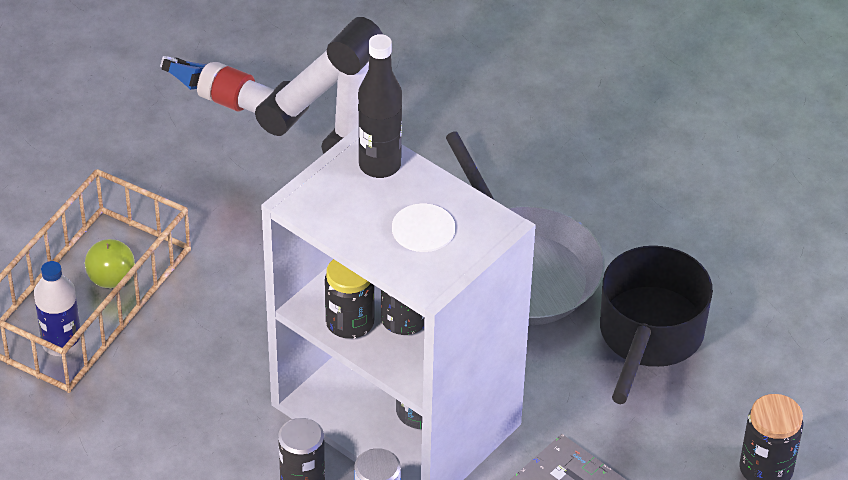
- Of the two, the surface at (509, 145) and the bottle near (380, 113), which is closest to the camera?
= bottle near (380, 113)
- Of the two, the jar near (771, 438) and the surface at (126, 113), which is closest to the camera?
= jar near (771, 438)
- What is the distance between the camera and the pot near (653, 309)? [feet] Just the number.
= 12.5
- Find the distance between the surface at (642, 363) and the camera. [feet] Just the number.
= 12.3
- What's the depth to the surface at (364, 370)? [feet] Just the number.
= 11.3
- Are the camera and the surface at (394, 448) separated by more than 6 feet?
= yes
- What's the camera depth reading for the surface at (337, 176)? [feet] Just the number.
= 11.1
- Let me check the distance from the surface at (337, 176) to the pot near (653, 309). [feet] Just the number.
= 2.2
